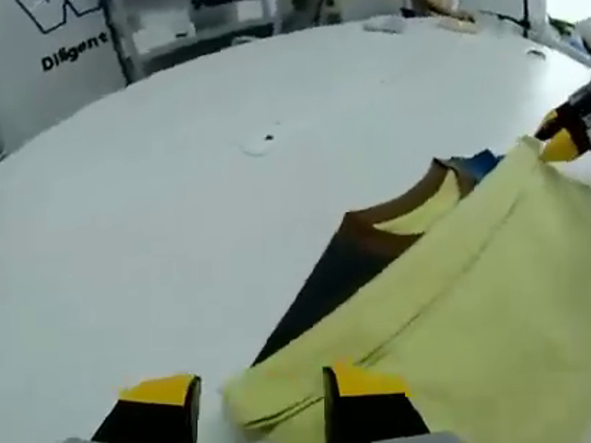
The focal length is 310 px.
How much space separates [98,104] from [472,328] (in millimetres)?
820

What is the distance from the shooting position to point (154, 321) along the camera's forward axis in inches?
6.88

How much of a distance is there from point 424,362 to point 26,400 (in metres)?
0.26

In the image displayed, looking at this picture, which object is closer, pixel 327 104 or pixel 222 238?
pixel 222 238

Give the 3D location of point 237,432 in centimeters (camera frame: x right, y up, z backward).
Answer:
(-2.5, -10.4, -12.4)

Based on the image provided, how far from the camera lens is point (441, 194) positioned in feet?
0.76

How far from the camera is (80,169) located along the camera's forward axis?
0.35 meters

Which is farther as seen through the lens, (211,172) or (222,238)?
(211,172)

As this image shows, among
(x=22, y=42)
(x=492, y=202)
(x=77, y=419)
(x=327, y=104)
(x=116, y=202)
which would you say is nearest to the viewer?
(x=77, y=419)

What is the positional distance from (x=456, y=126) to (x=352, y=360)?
0.31 meters

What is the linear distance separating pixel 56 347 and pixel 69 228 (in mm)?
143

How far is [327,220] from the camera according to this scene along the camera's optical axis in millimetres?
226

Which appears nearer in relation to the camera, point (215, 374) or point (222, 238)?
point (215, 374)

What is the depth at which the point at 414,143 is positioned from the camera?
29.8cm

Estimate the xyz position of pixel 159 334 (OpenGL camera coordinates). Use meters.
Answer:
(-0.083, -0.070, -0.167)

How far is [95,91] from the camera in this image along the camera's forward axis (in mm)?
1775

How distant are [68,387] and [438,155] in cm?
36.8

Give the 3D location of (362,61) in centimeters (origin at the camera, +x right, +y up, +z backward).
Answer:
(14.3, 31.8, -54.5)

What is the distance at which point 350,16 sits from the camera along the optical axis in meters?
1.05

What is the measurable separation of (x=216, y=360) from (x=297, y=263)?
0.08 meters

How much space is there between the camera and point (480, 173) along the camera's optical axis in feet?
0.80

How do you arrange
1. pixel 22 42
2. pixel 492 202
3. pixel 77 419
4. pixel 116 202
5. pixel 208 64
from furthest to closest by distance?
pixel 22 42
pixel 208 64
pixel 116 202
pixel 492 202
pixel 77 419

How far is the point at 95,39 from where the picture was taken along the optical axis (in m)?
1.59
